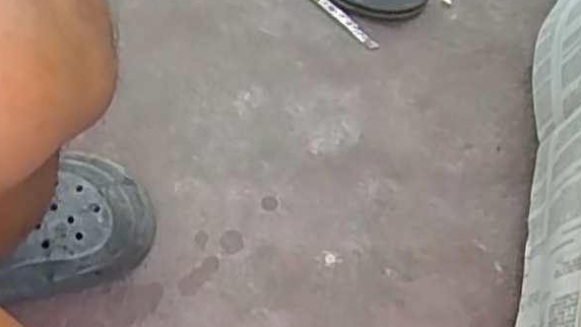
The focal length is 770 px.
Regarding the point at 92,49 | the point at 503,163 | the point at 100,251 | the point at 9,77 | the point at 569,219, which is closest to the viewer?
the point at 9,77

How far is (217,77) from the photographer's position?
709 millimetres

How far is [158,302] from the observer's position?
2.076 ft

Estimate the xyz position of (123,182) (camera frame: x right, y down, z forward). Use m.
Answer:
(-0.133, 0.015, 0.620)

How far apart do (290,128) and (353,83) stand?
2.90 inches

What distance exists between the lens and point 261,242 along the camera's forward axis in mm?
651

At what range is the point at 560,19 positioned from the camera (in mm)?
646

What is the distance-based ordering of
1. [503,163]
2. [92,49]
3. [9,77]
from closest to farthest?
[9,77] → [92,49] → [503,163]

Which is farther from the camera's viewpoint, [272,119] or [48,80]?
[272,119]

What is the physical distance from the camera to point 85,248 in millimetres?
592

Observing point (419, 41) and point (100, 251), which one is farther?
point (419, 41)

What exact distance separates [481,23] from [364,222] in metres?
0.239

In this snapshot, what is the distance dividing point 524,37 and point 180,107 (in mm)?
333

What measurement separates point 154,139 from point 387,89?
216 mm

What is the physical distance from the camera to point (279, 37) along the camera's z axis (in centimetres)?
71.9

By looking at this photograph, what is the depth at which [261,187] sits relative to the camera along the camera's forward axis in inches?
26.21

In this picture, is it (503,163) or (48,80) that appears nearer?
(48,80)

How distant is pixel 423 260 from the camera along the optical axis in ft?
2.119

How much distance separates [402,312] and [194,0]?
35.5 cm

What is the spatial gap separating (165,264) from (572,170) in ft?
1.073

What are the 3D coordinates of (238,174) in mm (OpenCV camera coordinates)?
(-44, 9, 670)

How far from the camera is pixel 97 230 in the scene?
23.48 inches

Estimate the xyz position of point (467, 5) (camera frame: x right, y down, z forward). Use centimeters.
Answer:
(17.5, -15.6, 74.4)
